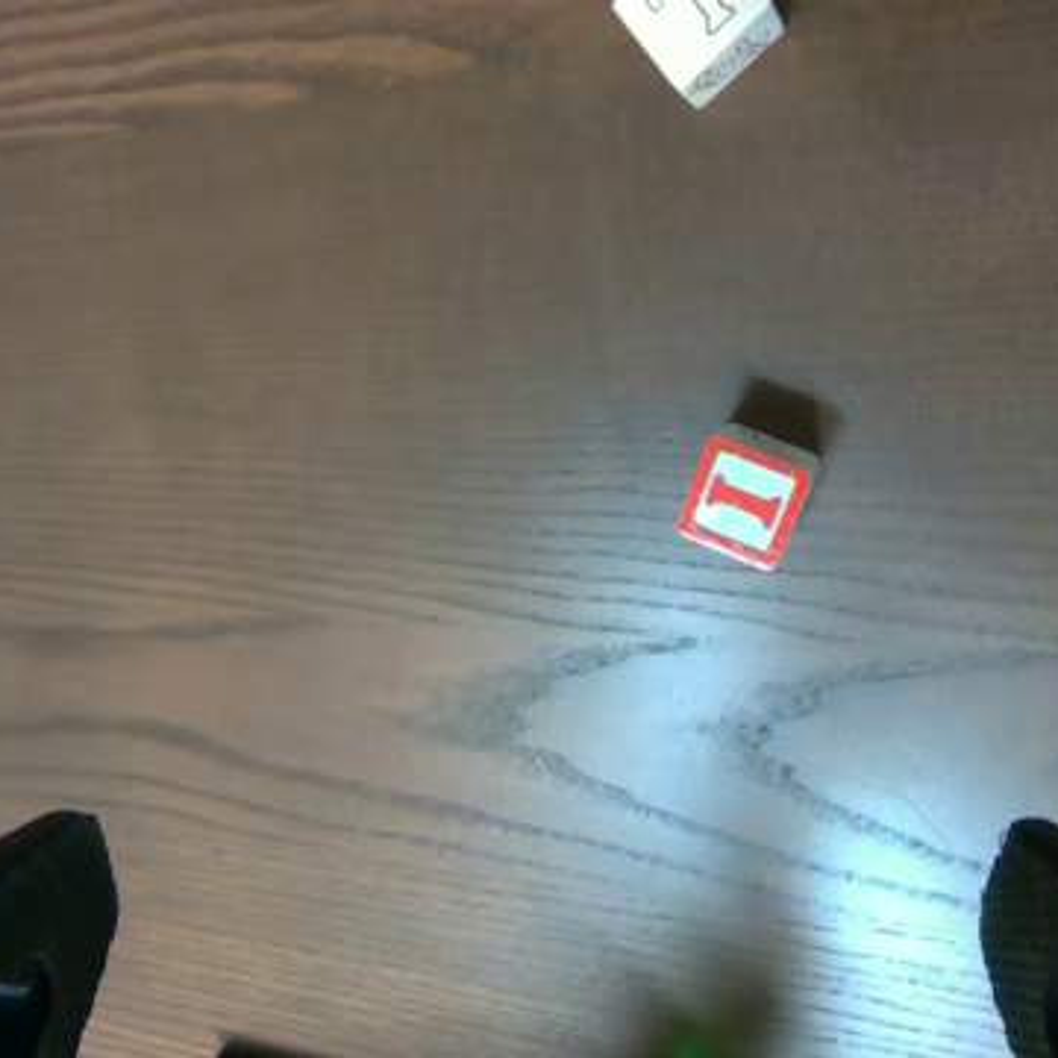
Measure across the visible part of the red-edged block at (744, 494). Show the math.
True span ≈ 2.9 cm
Edge pixels: (697, 475), (798, 516)
Span in the image = sqrt((798 - 697)^2 + (516 - 475)^2) = 109 px
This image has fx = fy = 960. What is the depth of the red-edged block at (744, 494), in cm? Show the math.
Distance from the camera = focal length * true span / span in the image = 960 * 2.9 / 109 = 25.5 cm
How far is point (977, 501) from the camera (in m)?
0.268
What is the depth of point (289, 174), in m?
0.319
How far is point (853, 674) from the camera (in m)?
0.291
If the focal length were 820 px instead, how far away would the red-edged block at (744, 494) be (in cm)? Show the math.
Distance from the camera = focal length * true span / span in the image = 820 * 2.9 / 109 = 21.8 cm
